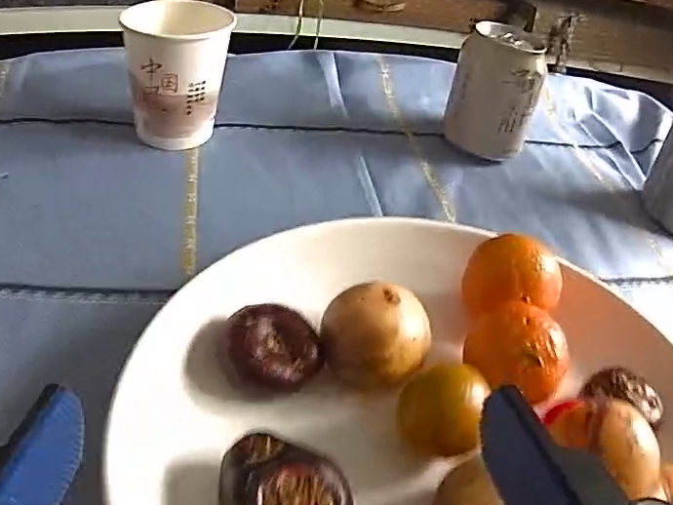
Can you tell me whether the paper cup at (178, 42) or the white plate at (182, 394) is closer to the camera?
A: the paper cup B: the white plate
B: the white plate
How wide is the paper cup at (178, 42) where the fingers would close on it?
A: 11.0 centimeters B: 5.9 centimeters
B: 5.9 centimeters
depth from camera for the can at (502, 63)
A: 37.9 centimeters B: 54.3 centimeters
A: 37.9 centimeters
